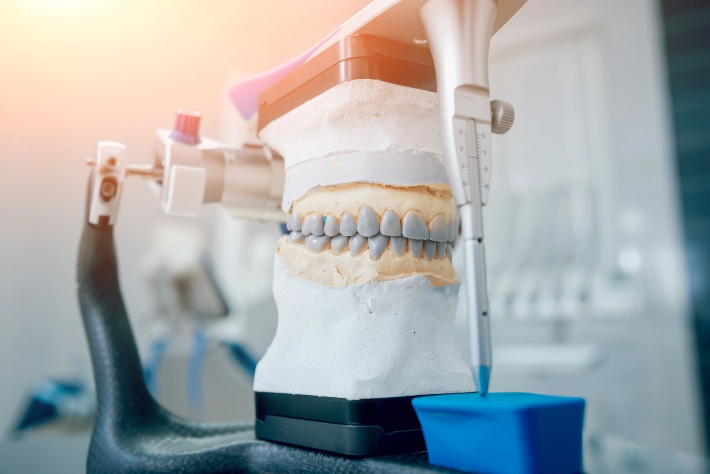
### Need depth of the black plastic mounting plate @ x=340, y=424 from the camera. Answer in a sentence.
Along the camera's viewing axis, the black plastic mounting plate @ x=340, y=424 is 9.3 inches out.

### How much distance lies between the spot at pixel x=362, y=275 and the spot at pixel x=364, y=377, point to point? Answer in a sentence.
The spot at pixel x=364, y=377 lies at a distance from the spot at pixel x=362, y=275 of about 1.4 inches.

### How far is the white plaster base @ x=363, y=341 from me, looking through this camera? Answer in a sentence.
Seen from the camera, the white plaster base @ x=363, y=341 lies at a depth of 9.5 inches.

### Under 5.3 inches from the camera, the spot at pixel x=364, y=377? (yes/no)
No.

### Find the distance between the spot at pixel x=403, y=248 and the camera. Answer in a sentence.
Seen from the camera, the spot at pixel x=403, y=248 lies at a depth of 9.7 inches.

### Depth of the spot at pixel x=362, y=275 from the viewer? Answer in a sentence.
Seen from the camera, the spot at pixel x=362, y=275 lies at a depth of 9.5 inches.

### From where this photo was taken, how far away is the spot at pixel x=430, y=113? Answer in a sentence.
The distance from the camera to the spot at pixel x=430, y=113 is 10.2 inches.

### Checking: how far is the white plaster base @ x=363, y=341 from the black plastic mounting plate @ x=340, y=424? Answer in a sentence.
The black plastic mounting plate @ x=340, y=424 lies at a distance from the white plaster base @ x=363, y=341 of about 1.2 inches.

